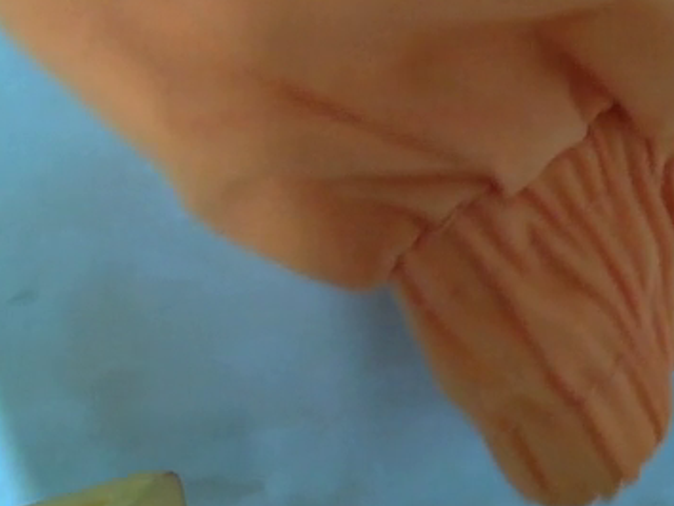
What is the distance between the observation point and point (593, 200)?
0.090 meters

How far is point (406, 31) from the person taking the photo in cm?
7.1

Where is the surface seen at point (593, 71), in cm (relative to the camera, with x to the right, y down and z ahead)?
(2.9, -2.1, 8.1)

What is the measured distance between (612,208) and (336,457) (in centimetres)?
6.4

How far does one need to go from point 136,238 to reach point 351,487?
6.1 centimetres

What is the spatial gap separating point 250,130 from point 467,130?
2.3 cm

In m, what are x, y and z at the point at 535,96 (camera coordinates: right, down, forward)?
(0.022, -0.017, 0.080)

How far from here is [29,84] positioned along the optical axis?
86 millimetres

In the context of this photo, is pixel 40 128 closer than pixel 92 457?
Yes

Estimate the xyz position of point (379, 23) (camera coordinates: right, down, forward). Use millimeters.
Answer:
(4, -21, 69)

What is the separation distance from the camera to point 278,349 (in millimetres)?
113

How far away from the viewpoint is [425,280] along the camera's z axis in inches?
3.52

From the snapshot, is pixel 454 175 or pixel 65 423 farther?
pixel 65 423

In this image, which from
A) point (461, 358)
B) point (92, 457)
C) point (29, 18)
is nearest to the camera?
point (29, 18)

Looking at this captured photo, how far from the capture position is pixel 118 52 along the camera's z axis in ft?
0.234

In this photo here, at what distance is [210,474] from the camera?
120 millimetres

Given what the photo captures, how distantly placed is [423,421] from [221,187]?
2.72 inches

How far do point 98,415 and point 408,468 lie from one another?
0.055m

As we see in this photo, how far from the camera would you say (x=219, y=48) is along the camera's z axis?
7.1cm

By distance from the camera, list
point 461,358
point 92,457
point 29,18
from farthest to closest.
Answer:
point 92,457
point 461,358
point 29,18

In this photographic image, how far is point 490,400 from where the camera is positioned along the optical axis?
0.091 meters

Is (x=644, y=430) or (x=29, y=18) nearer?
(x=29, y=18)
